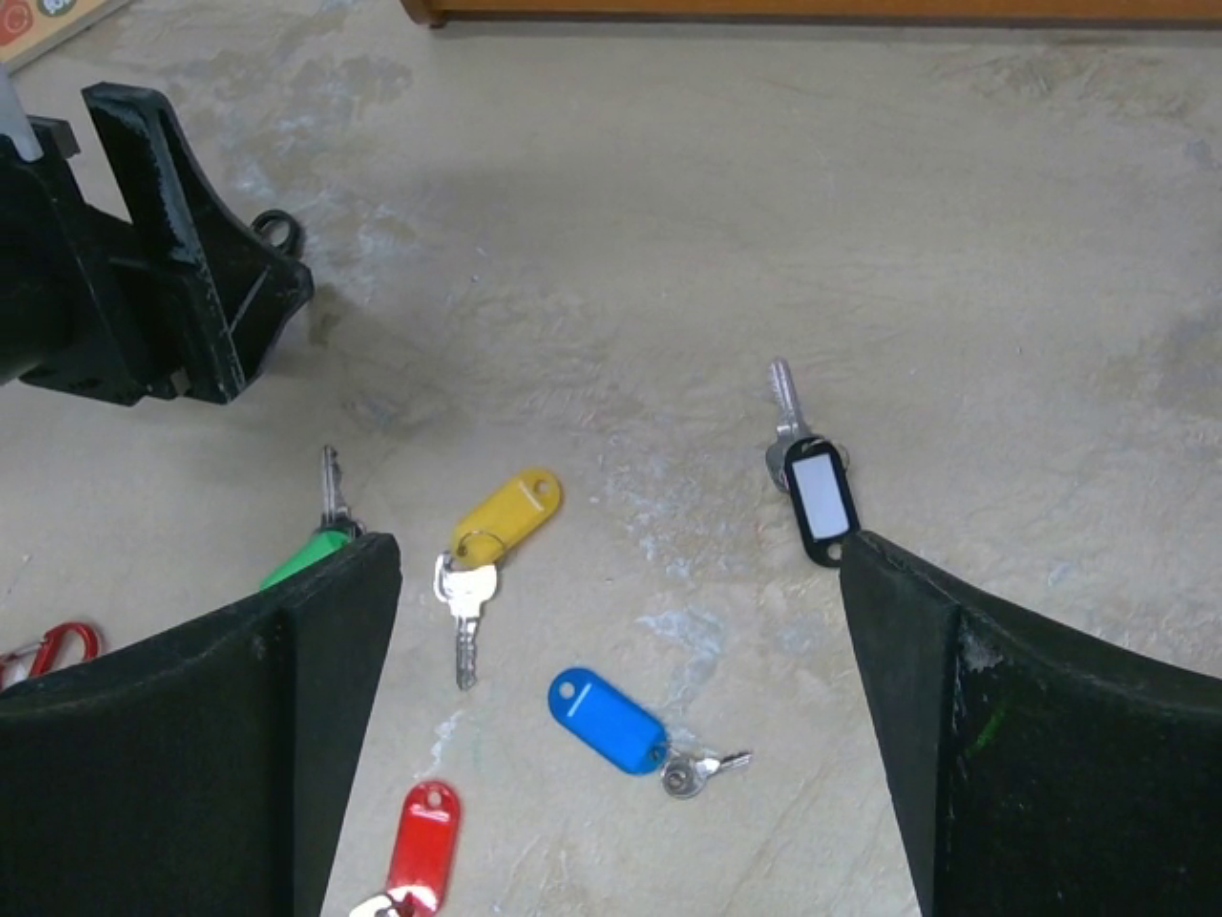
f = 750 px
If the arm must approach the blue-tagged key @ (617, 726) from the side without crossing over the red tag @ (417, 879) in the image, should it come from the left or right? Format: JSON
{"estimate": "right"}

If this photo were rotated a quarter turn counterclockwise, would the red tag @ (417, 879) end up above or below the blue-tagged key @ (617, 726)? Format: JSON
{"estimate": "below"}

